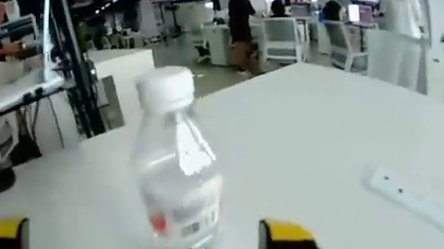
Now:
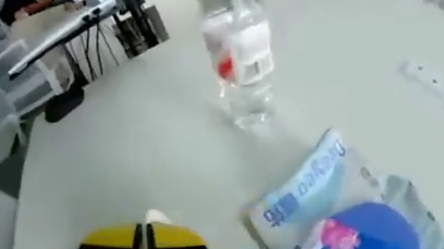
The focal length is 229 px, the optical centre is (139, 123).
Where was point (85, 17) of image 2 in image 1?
[26, 95]
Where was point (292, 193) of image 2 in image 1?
out of view
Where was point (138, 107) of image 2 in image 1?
[66, 213]
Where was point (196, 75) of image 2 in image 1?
[133, 186]
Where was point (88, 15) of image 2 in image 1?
[30, 93]
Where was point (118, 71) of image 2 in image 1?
[54, 162]
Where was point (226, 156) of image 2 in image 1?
out of view
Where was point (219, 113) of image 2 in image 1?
[150, 244]
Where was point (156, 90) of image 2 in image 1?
[87, 197]
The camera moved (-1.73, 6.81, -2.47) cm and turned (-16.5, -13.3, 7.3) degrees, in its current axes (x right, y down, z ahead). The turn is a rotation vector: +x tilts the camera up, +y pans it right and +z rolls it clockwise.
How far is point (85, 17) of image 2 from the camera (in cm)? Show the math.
Match in image 1: (26, 95)
Lens distortion: too large to triangulate
Depth by eye ≈ 39.8 cm
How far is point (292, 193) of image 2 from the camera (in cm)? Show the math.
Match in image 1: out of view, so can't triangulate
Depth by eye ≈ 13.2 cm
